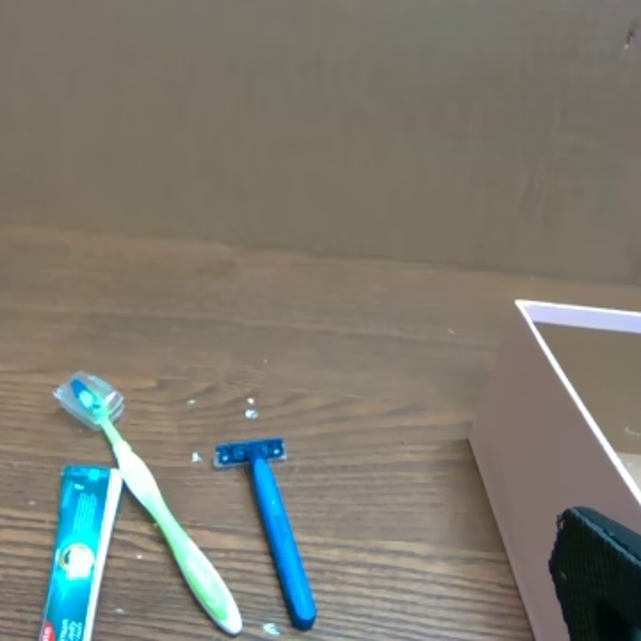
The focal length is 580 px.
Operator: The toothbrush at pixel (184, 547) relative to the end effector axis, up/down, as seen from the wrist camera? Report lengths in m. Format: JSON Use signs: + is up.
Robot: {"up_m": -0.145}
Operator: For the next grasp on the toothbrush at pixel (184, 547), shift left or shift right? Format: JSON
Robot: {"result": "left"}
